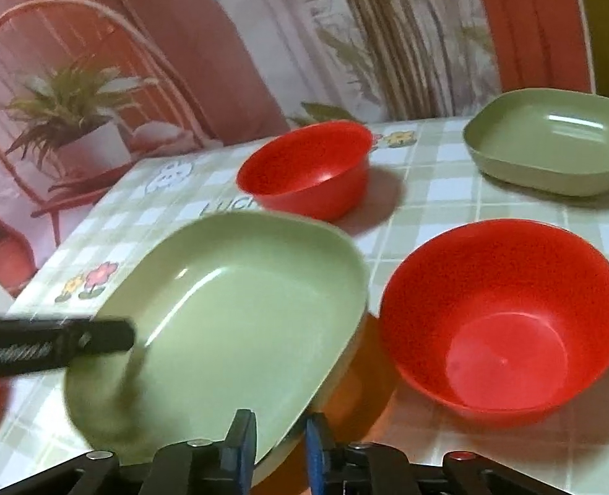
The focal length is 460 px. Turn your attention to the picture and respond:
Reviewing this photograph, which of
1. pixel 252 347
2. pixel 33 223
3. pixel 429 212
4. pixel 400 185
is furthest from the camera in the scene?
pixel 33 223

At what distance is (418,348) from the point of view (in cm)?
22.0

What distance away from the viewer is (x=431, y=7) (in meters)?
0.43

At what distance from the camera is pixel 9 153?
0.71 metres

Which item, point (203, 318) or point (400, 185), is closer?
point (203, 318)

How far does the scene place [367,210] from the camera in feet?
1.22

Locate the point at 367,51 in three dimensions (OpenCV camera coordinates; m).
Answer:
(0.073, -0.228, 0.497)

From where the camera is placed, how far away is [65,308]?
426 mm

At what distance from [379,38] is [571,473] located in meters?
0.46

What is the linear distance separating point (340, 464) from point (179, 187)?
497mm

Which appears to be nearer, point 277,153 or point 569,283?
point 569,283

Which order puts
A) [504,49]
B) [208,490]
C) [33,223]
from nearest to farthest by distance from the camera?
[208,490]
[504,49]
[33,223]

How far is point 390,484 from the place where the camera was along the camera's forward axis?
7.4cm

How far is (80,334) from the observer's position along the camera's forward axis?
186 millimetres

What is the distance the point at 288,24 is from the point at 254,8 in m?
0.04

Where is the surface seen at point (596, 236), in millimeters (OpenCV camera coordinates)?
(195, -14, 265)

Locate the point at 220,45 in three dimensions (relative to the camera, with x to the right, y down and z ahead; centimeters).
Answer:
(-10.1, -25.7, 53.7)

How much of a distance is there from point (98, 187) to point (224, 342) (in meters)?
0.67

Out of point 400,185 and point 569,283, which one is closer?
point 569,283

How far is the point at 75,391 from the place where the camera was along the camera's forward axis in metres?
0.19

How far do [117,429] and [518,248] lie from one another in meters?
0.22

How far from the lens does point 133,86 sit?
604mm

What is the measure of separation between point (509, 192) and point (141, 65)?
494 mm
